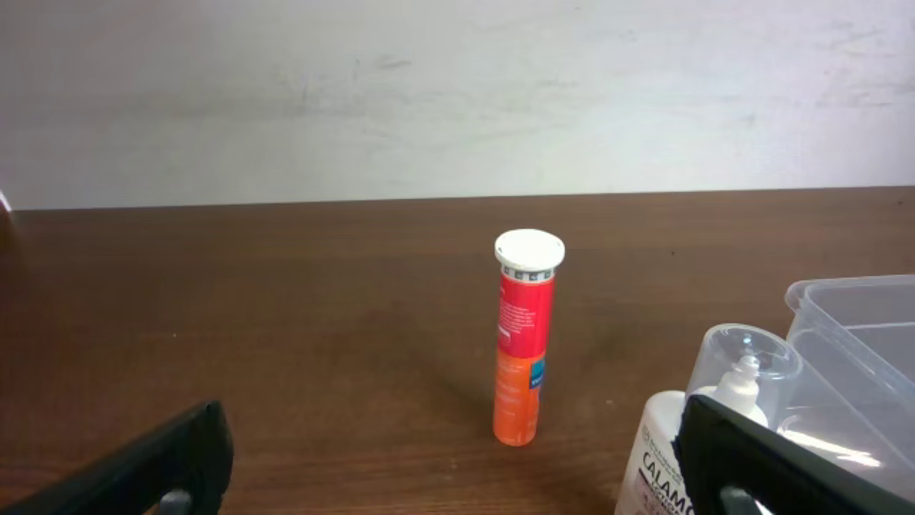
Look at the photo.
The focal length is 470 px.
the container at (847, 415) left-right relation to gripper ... right
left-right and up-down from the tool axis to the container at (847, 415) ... right 20.5 centimeters and down 10.9 centimeters
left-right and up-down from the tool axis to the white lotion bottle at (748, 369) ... right 10.9 centimeters and down 4.1 centimeters
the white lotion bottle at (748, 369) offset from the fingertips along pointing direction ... 6.6 centimeters
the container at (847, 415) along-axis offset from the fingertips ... 11.1 centimeters
